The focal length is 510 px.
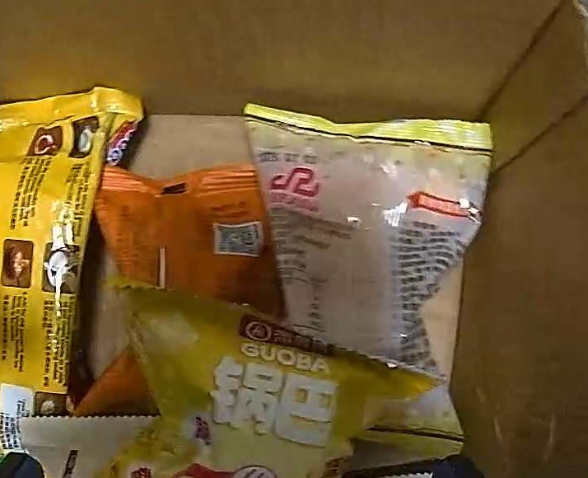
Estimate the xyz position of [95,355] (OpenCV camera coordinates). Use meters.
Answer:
(-0.074, 0.042, 0.176)

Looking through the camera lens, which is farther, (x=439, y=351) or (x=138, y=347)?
(x=439, y=351)

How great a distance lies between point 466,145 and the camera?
0.172 m

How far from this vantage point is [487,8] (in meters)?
0.123

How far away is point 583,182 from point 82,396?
17.9 cm

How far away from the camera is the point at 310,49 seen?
0.507 feet

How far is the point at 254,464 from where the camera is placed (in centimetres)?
10.9

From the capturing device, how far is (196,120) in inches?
8.02

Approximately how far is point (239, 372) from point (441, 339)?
99 millimetres

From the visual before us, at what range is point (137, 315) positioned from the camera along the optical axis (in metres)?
0.115

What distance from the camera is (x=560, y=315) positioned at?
11.9cm

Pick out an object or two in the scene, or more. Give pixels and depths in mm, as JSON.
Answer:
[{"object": "orange bag", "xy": [190, 227], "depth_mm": 173}, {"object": "yellow GUOBA bag", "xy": [257, 442], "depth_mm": 109}, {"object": "yellow top seal", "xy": [371, 227], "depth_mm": 162}]

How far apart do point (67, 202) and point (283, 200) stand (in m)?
0.077

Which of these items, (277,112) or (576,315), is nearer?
(576,315)

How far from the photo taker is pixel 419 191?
0.167 meters

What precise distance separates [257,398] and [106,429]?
7.6 centimetres

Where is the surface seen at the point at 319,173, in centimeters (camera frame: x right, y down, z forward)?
(0.8, -2.1, 16.5)

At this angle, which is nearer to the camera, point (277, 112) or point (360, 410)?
point (360, 410)
